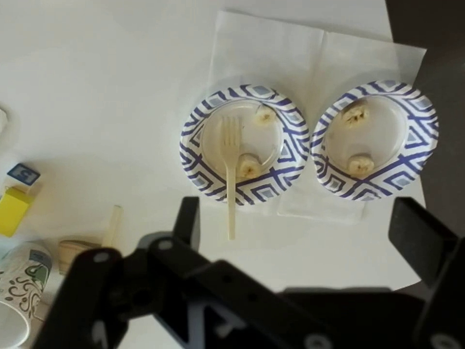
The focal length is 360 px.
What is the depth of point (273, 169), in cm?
44.7
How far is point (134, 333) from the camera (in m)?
0.58
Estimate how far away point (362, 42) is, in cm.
39.3
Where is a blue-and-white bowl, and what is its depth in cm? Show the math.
Position in the image: (393, 175)
Edge pixels: (312, 154), (438, 125)
Span in the image = sqrt((438 - 312)**2 + (154 - 125)**2) = 129 px
Actual span ~ 14.9 cm
Depth = focal length * actual span / span in the image = 360 * 14.9 / 129 = 41.6 cm
